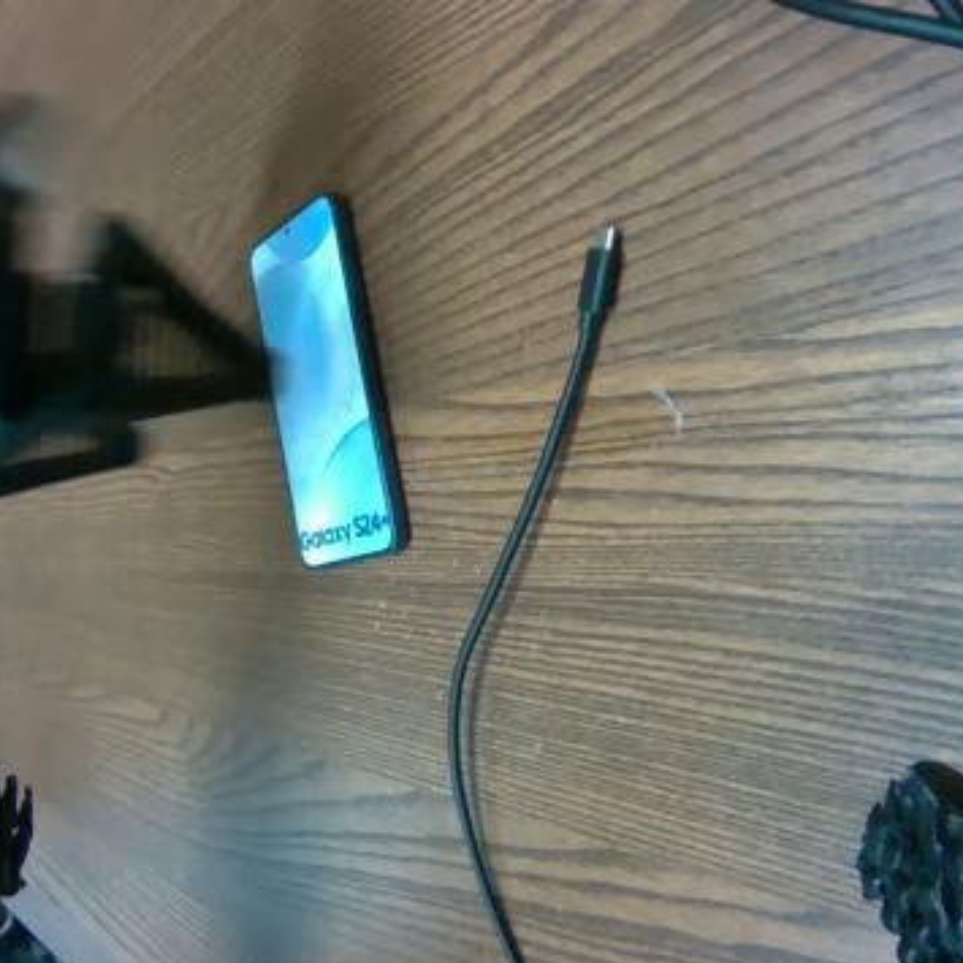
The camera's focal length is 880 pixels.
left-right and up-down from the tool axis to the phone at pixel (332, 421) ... left 6 centimeters and down 6 centimeters
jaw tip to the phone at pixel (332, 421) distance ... 30 centimeters
